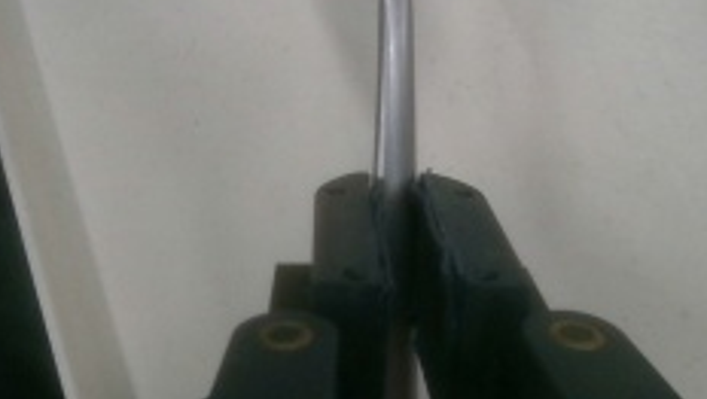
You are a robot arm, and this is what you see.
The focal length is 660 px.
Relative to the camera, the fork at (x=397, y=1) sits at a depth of 9.6 cm.
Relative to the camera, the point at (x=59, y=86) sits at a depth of 17.1 cm.
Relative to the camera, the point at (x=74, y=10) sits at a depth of 17.3 cm.
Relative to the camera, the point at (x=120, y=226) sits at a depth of 16.1 cm.
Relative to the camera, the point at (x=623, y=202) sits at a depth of 13.1 cm.
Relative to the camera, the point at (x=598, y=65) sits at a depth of 13.5 cm.
